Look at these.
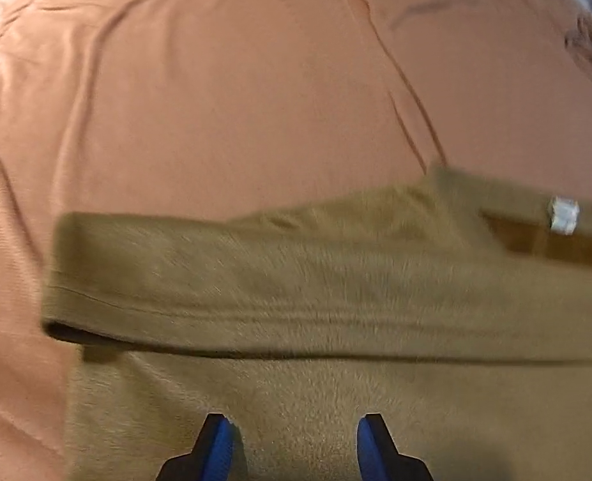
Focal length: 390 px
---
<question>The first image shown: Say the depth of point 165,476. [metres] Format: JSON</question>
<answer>{"value_m": 0.075}</answer>
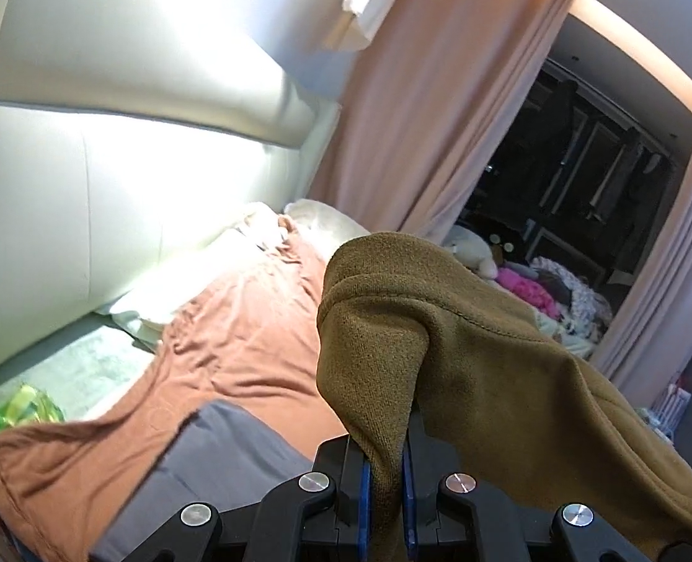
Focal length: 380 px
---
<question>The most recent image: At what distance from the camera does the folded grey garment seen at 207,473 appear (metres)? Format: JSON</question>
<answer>{"value_m": 0.422}</answer>
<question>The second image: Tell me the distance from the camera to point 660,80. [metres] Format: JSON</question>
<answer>{"value_m": 1.413}</answer>
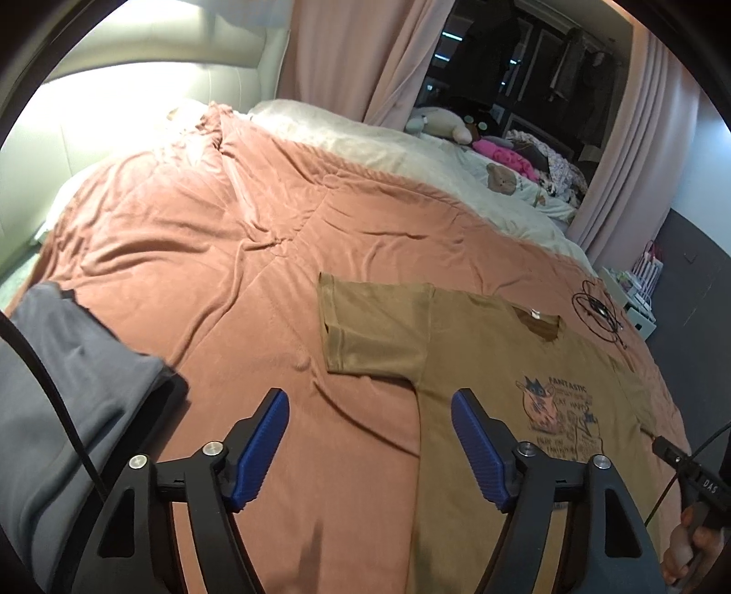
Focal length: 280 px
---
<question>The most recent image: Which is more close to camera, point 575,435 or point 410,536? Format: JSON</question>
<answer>{"value": "point 410,536"}</answer>
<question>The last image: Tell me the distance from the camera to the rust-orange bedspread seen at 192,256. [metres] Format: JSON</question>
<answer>{"value_m": 0.378}</answer>
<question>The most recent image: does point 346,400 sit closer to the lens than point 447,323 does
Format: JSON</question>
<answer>{"value": true}</answer>
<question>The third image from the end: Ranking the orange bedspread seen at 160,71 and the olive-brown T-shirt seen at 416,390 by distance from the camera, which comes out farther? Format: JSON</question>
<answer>{"value": "orange bedspread"}</answer>
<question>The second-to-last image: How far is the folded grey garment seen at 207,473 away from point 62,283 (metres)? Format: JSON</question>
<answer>{"value_m": 0.400}</answer>
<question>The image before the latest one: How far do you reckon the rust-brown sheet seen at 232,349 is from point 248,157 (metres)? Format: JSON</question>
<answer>{"value_m": 0.672}</answer>
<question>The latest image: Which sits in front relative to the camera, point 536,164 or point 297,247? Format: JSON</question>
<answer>{"value": "point 297,247"}</answer>
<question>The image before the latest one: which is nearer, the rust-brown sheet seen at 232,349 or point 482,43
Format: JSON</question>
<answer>{"value": "rust-brown sheet seen at 232,349"}</answer>
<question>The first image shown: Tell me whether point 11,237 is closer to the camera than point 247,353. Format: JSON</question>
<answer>{"value": false}</answer>
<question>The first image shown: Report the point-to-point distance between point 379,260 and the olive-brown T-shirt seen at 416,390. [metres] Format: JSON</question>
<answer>{"value_m": 0.052}</answer>
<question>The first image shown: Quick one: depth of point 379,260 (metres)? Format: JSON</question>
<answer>{"value_m": 0.150}</answer>
